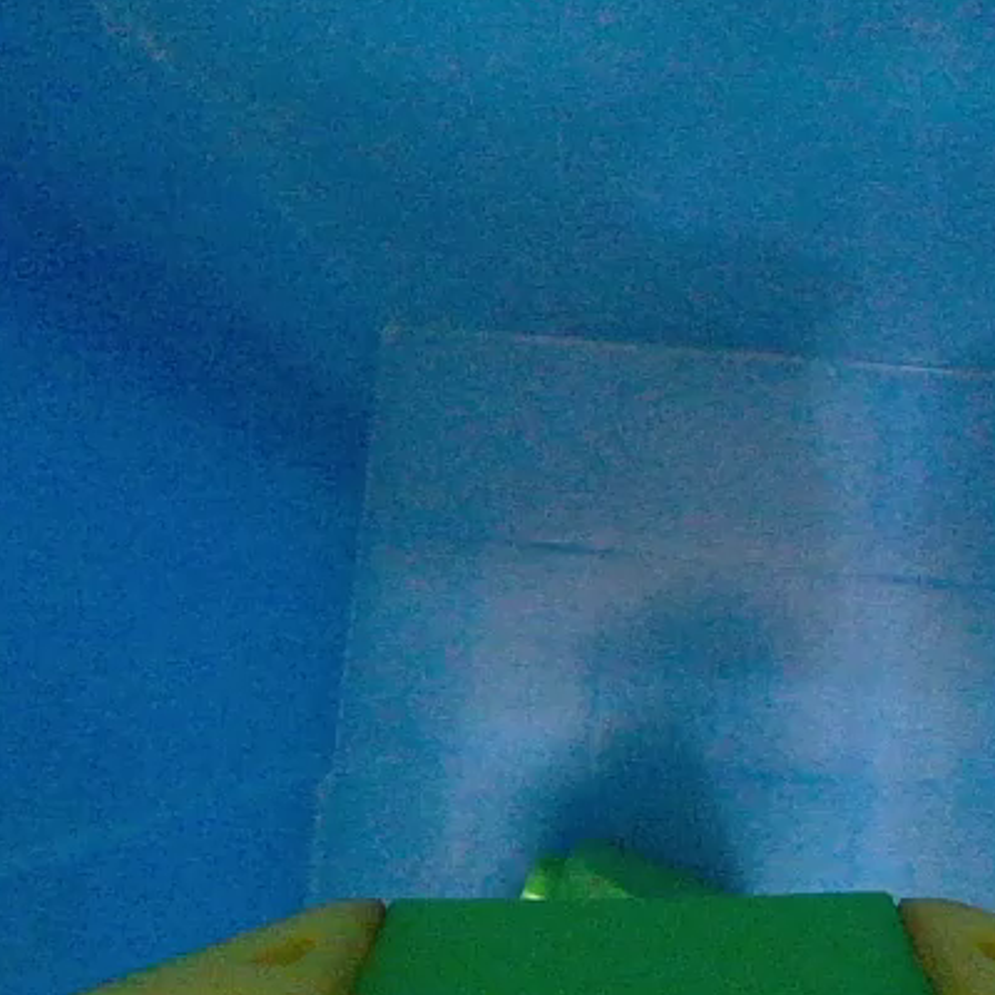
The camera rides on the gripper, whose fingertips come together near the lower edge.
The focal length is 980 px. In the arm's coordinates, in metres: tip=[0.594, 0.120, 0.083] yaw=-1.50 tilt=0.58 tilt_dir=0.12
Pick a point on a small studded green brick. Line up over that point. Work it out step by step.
Small studded green brick: at (638, 978)
Where the gripper would land: (642, 951)
Offset right in the picture ≈ 0.000 m
Offset up in the picture ≈ 0.001 m
Picture right, in the arm's axes = (cos(yaw), sin(yaw)) = (cos(-1.50), sin(-1.50)) = (0.071, -0.997)
Picture up, in the arm's axes = (-sin(yaw), cos(yaw)) = (0.997, 0.071)
Move = offset right * picture right + offset up * picture up = 0.000 * (0.071, -0.997) + 0.001 * (0.997, 0.071) = (0.001, 0.000) m
New position = tip + move = (0.594, 0.120) + (0.001, 0.000) = (0.595, 0.120) m
Length of the move = sqrt(0.001^2 + 0.000^2) = 0.001 m
Lined up to begin with (within 0.02 m)? 0.001 < 0.02, so yes
